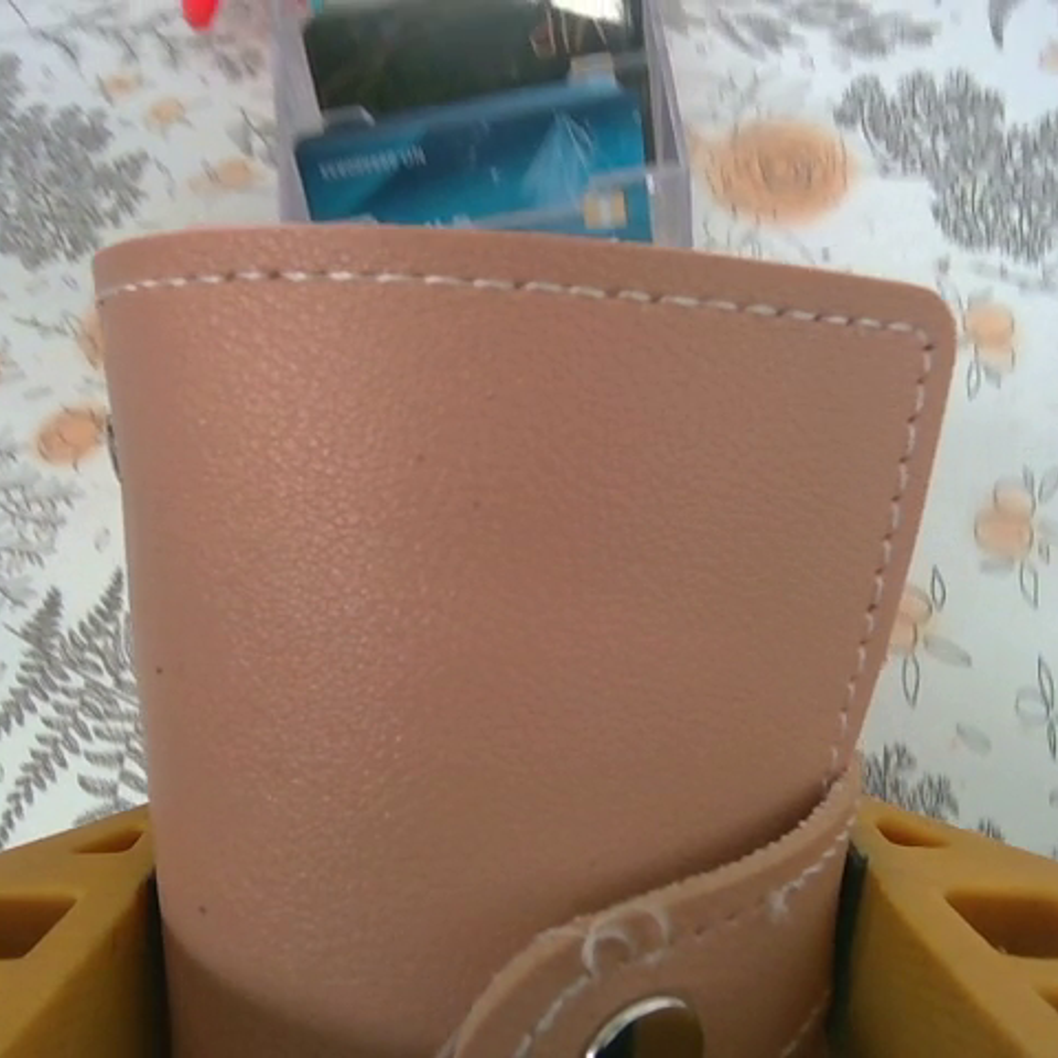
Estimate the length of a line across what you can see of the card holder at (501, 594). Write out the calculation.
True size ~ 6.2 cm
Edge pixels: (135, 641), (887, 641)
Size in pixels = 887 - 135 = 752 px
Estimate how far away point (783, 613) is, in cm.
6.7
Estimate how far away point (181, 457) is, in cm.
6.3
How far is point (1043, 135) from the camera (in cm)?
25.3
